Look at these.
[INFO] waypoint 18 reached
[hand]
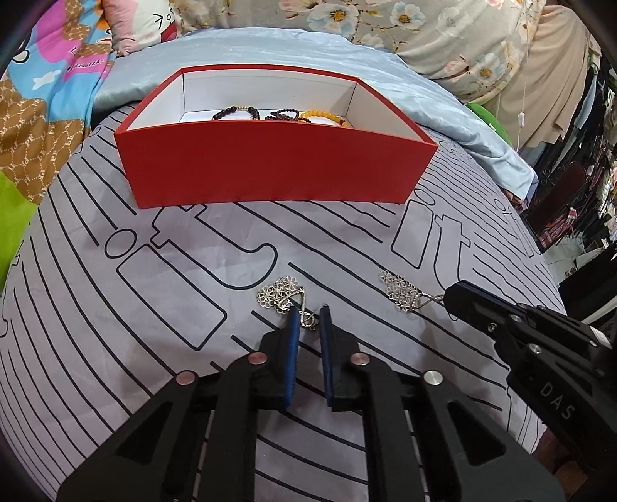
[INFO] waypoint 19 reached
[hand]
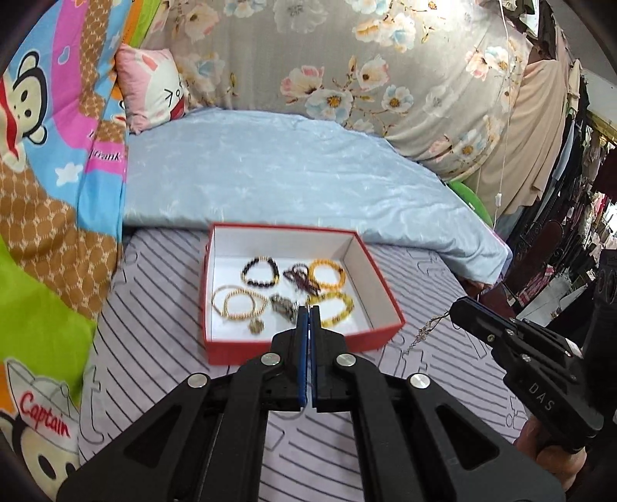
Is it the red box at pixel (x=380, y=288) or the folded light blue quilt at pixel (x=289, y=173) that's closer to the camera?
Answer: The red box.
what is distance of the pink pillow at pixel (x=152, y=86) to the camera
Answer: 21in.
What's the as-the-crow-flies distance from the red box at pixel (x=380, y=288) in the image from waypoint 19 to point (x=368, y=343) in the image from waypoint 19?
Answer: 3in.
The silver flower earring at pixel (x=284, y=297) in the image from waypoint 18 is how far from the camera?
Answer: 5in.
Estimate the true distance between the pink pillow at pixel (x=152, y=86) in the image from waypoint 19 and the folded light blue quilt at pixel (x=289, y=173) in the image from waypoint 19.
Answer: 24in.
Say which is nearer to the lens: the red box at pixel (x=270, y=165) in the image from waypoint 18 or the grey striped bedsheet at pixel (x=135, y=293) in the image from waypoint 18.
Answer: The grey striped bedsheet.
